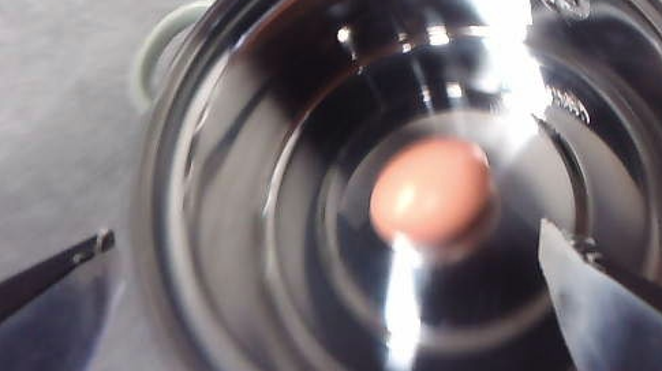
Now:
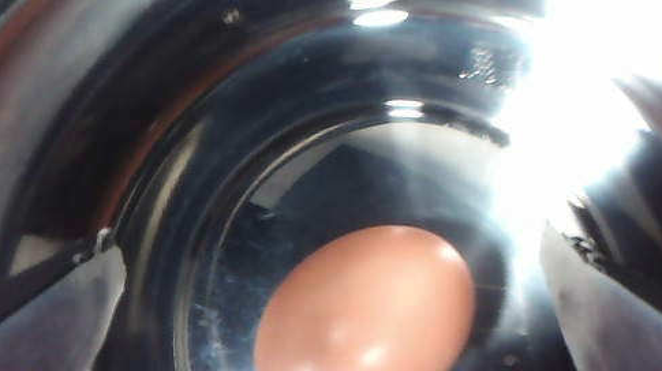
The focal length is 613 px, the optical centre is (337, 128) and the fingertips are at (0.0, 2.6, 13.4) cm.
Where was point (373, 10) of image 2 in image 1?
[441, 39]
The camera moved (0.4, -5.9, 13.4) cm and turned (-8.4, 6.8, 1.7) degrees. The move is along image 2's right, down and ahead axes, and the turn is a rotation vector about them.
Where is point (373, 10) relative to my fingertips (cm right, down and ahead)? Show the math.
Match in image 1: (441, 39)
Lens distortion: small
Without the rotation = (441, 39) rotated by (8.4, -6.8, -1.7) degrees = (365, -56)
Shift in y = -56 - 10 = -66 px
Pixels from centre = -56 - 128 = -184 px
Depth = (focal length * move down - pixels from centre * move ahead) / shift = (613 * (-5.9) - (-184) * 13.4) / (-66) = (-3616.7 - (-2465.6)) / (-66) = -1151.1 / (-66) = 17.4 cm
Right of the camera = (x - centre x) * depth / focal length = (373 - 337) * 17.4 / 613 = 1.0 cm
Down from the camera = (y - centre y) * depth / focal length = (10 - 128) * 17.4 / 613 = -3.3 cm
From the fingertips = (right, down, depth) - fingertips = (1.0, -3.3, 17.4) - (0.0, 2.6, 13.4) = (1.0, -5.9, 4.0) cm
Is that point where the fingertips would close? no
